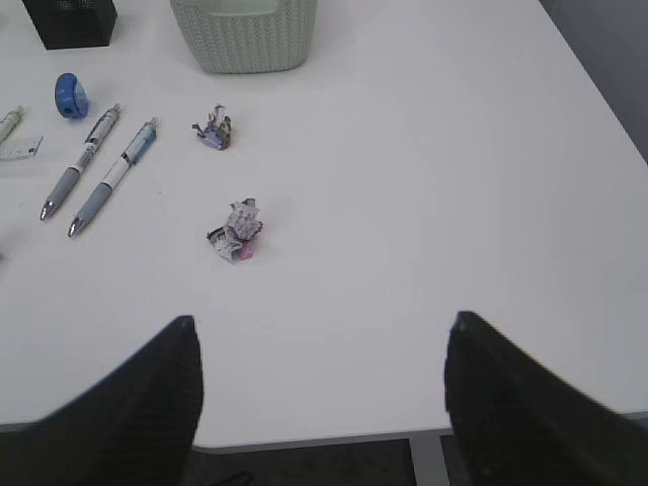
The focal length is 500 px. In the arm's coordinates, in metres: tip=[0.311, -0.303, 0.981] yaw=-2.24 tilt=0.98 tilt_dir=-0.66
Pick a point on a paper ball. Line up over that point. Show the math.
Paper ball: pixel (234, 230)
Where the gripper would land: (318, 455)
Offset right in the picture ≈ -0.064 m
Offset up in the picture ≈ 0.156 m
Picture right, in the arm's axes = (cos(yaw), sin(yaw)) = (cos(-2.24), sin(-2.24)) = (-0.620, -0.784)
Picture up, in the arm's axes = (-sin(yaw), cos(yaw)) = (0.784, -0.620)
Move = offset right * picture right + offset up * picture up = -0.064 * (-0.620, -0.784) + 0.156 * (0.784, -0.620) = (0.162, -0.047) m
Goal = tip + move = (0.311, -0.303) + (0.162, -0.047) = (0.473, -0.350) m
Distance to move = sqrt(0.162^2 + (-0.047)^2) = 0.169 m
Lined up before moving (within 0.02 m)? 0.169 >= 0.02, so no
